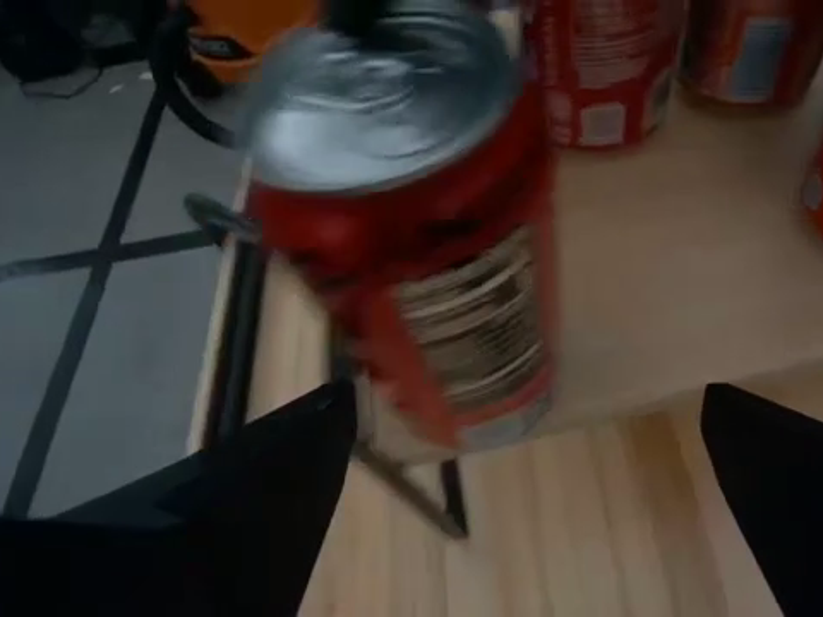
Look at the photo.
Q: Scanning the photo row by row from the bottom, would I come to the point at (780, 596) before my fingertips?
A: yes
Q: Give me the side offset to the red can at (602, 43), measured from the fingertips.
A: right by 1.2 in
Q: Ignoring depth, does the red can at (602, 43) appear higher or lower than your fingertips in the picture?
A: higher
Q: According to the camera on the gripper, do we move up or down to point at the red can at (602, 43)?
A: up
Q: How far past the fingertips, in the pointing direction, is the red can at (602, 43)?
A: 4.9 in
